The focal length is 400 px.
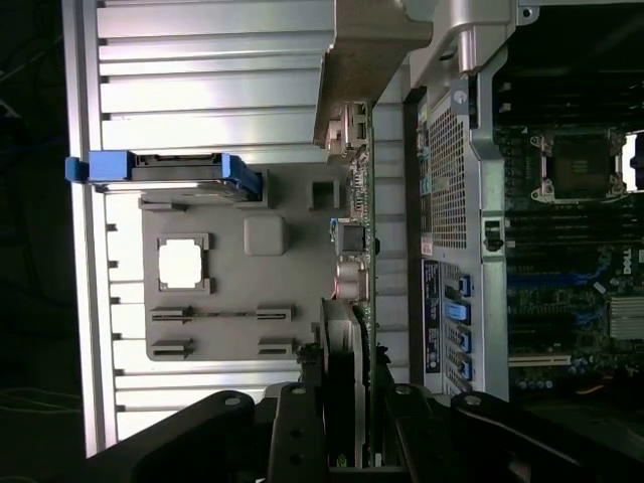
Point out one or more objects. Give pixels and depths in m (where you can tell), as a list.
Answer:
- gpu [354,252]
- open computer case [453,191]: 0.309 m
- tray [292,312]: 0.412 m

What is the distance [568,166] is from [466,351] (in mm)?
248

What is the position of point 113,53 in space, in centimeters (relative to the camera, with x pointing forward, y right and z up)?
(42.4, -22.5, 20.9)

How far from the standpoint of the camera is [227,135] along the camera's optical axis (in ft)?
1.393

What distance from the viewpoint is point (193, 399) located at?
0.434m

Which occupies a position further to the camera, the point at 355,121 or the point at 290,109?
the point at 290,109

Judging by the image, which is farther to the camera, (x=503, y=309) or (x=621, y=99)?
(x=621, y=99)

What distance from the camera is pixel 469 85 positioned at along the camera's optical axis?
0.271 m

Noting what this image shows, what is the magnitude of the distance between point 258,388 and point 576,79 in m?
0.464

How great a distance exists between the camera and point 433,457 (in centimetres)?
7.7

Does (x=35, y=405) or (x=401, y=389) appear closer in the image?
(x=401, y=389)

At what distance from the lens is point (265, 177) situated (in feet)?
1.248

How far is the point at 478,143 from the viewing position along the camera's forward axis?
0.268 metres

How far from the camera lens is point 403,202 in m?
0.423

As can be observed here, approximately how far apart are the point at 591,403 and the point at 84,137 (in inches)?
23.15

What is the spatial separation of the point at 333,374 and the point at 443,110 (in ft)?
0.882

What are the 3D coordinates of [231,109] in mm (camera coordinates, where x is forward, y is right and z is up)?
(424, -95, 147)

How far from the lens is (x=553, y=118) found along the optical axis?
0.401 meters
